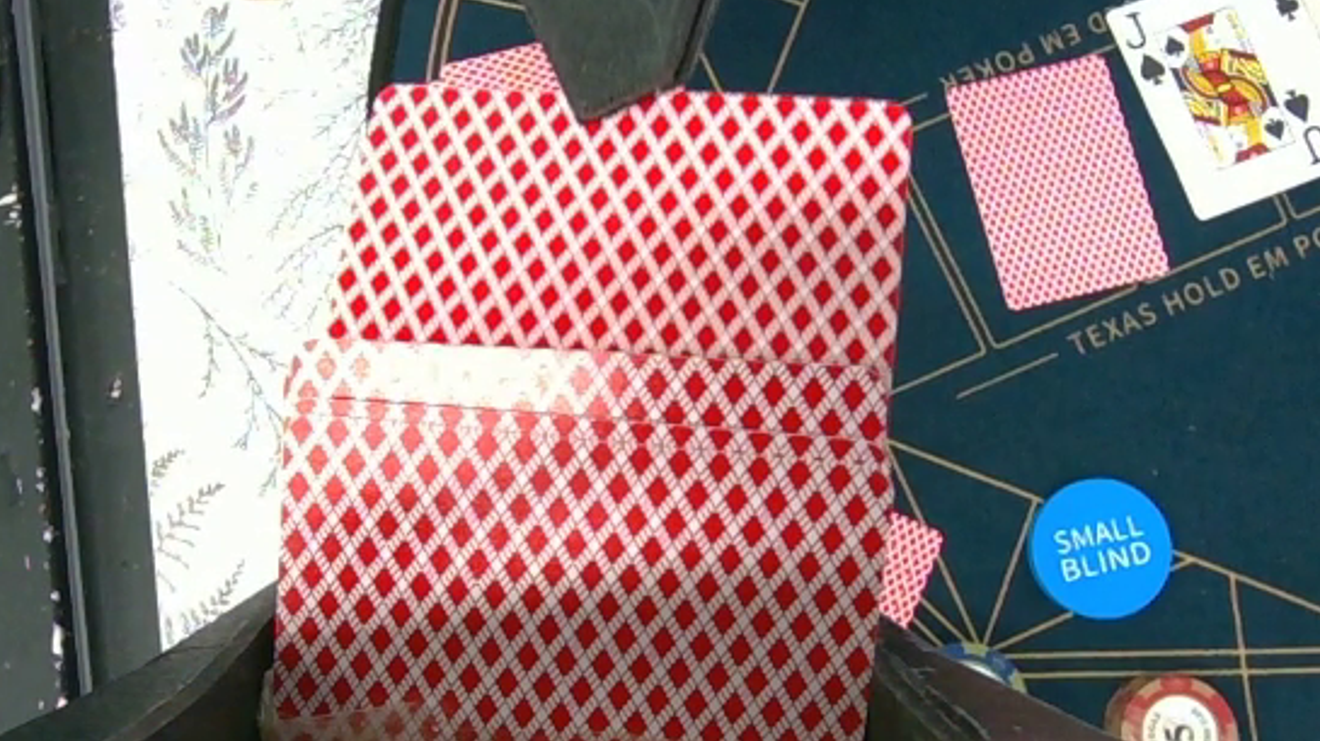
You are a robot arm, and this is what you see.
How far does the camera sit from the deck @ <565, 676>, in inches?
Somewhere near 4.3 in.
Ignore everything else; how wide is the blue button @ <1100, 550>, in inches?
2.0 in or so.
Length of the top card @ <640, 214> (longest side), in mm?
I make the top card @ <640, 214> about 60 mm.
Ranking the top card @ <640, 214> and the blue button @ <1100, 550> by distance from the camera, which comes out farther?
Looks like the blue button.
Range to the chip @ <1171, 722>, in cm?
It's roughly 35.9 cm from the lens.
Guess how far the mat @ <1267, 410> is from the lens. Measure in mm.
Around 382 mm.
